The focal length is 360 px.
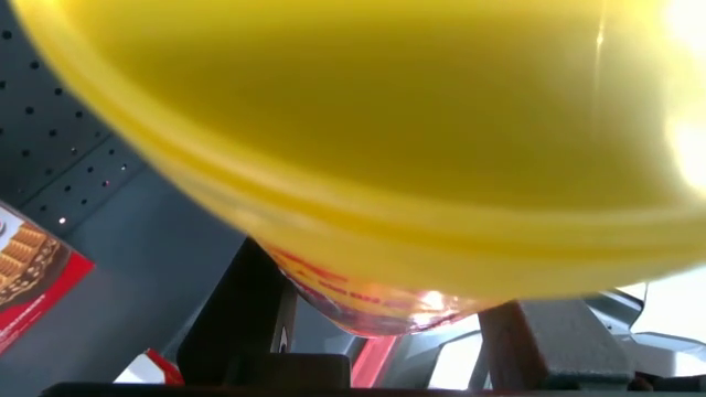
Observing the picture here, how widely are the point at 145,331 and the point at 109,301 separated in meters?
0.04

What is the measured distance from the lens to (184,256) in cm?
34.4

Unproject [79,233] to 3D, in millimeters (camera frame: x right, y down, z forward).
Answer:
(-262, 30, 350)

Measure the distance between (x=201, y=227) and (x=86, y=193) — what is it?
0.11m

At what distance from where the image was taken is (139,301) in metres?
0.32

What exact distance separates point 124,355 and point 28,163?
0.564 ft

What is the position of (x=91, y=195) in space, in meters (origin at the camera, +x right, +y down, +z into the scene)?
(-0.253, -0.006, 0.352)

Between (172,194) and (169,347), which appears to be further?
(172,194)

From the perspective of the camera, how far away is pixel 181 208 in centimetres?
36.9

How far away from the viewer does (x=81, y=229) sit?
35.2 cm

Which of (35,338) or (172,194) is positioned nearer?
(35,338)

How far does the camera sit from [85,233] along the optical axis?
0.35 m

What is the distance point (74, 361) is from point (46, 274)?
0.07 metres

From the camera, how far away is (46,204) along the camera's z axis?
319 mm

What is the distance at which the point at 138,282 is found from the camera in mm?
328

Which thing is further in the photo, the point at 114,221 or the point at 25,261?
the point at 114,221

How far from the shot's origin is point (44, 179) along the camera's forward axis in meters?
0.31

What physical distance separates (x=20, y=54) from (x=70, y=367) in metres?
0.24

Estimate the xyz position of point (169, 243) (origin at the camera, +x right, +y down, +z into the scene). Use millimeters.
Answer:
(-176, 39, 350)

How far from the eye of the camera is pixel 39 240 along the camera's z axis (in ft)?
0.91

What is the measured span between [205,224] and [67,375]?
0.16 meters
